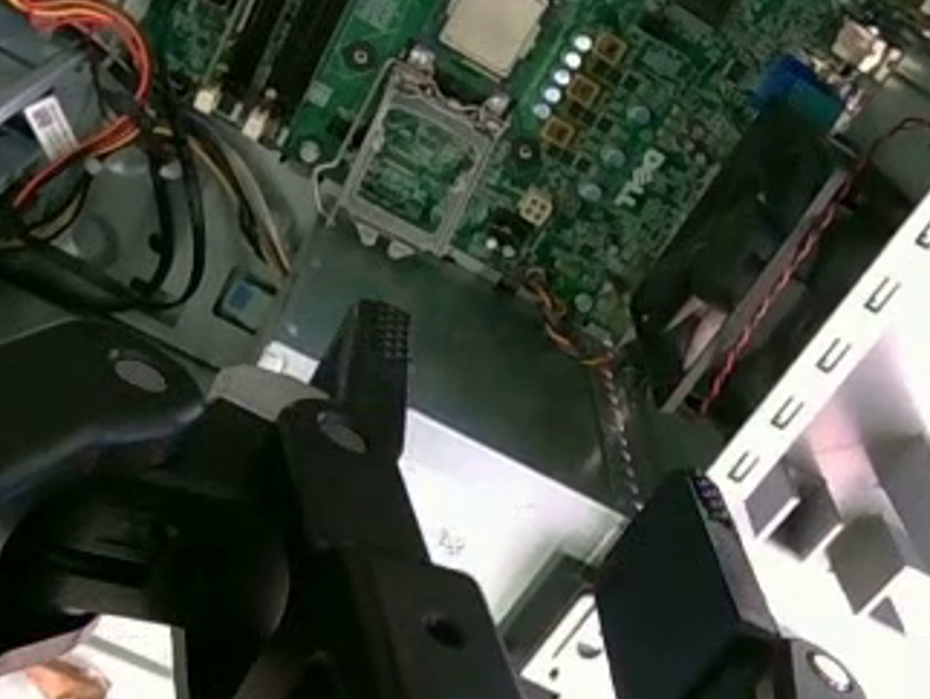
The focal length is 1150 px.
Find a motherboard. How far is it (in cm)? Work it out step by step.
Pixel: (515, 38)
Opposite edges: (192, 82), (870, 82)
Span in pixels = 870 - 192 = 678 px
Physical span ~ 25.6 cm
Depth = focal length * physical span / span in pixels = 1150 * 25.6 / 678 = 43.4 cm
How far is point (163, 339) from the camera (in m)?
0.524
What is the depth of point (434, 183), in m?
0.472
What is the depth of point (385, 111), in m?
0.443
